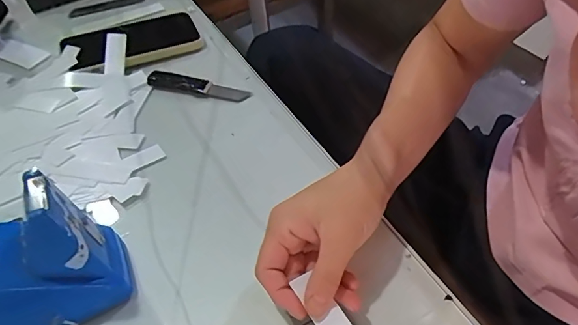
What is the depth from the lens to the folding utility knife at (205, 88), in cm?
48.2
